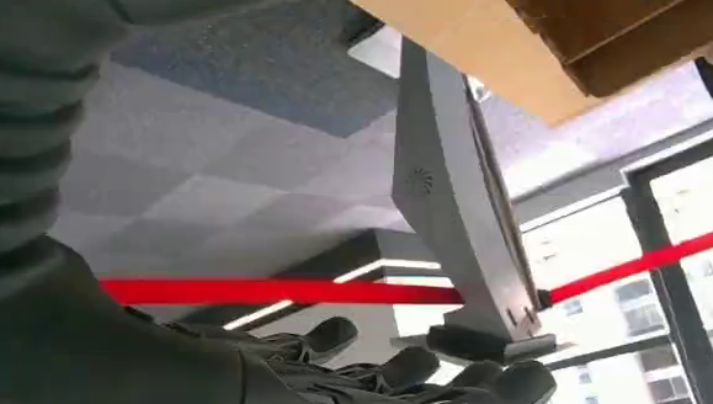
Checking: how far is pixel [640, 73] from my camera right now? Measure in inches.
I'd say 11.7 inches.
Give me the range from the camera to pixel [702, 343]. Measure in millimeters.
Roughly 2845 millimeters.
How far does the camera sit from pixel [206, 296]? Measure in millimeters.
881 millimeters, roughly.
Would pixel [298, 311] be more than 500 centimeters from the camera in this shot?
no
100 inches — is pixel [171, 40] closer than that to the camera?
yes
